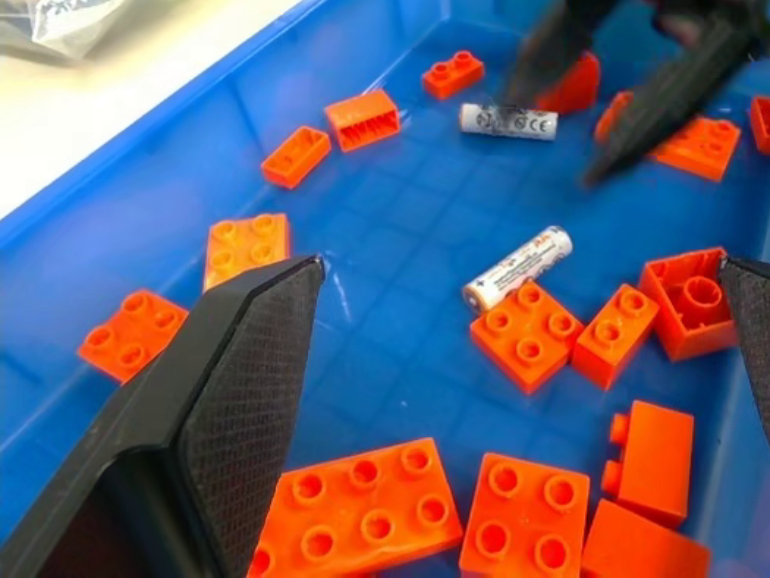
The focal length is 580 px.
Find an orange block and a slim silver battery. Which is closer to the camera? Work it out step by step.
Orange block: pixel (525, 525), depth ≈ 15.1 cm
Slim silver battery: pixel (552, 244), depth ≈ 22.1 cm
Compare the depths: 15.1 < 22.1
Closer to the camera: orange block
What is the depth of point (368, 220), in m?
0.245
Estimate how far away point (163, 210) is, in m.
0.213
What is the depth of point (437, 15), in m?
0.342
